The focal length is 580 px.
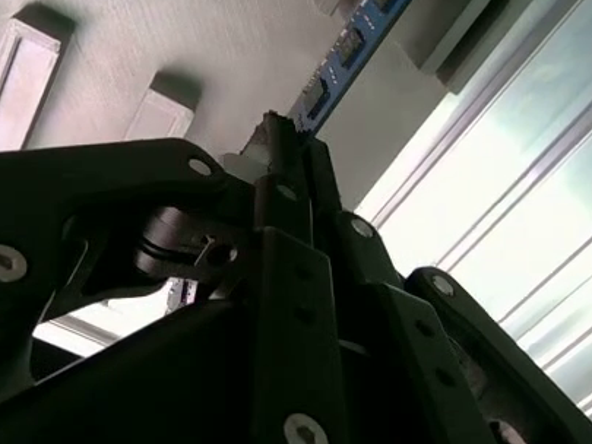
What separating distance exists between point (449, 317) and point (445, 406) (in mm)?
39

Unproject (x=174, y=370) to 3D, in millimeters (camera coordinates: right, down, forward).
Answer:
(-16, 19, 75)

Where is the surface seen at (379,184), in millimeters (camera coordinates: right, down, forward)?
(32, -14, 226)

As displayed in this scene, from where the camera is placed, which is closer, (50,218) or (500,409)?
(50,218)

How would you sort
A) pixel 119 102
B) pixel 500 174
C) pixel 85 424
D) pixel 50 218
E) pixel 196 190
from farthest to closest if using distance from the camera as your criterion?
pixel 500 174 > pixel 119 102 > pixel 196 190 > pixel 50 218 > pixel 85 424

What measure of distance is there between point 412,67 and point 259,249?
0.390 ft

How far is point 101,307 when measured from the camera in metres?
0.257

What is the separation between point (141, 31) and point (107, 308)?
131 mm

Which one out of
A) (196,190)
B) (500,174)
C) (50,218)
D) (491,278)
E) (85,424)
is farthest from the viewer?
(491,278)

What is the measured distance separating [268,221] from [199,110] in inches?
4.04

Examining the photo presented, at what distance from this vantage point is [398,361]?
9.1 cm

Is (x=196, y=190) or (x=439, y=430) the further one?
(x=196, y=190)

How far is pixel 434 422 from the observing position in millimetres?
79

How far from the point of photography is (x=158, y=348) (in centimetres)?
7.7

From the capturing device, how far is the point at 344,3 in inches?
6.56

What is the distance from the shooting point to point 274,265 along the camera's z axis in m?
0.095

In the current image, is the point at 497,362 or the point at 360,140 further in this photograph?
the point at 360,140

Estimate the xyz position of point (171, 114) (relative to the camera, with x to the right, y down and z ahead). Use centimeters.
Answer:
(-4.1, -3.6, 18.8)

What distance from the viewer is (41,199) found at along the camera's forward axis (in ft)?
0.278

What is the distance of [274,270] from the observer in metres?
0.093

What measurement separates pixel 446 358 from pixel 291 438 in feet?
0.118

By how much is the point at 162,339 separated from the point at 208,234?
3.6 centimetres

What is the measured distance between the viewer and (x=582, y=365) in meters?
0.288
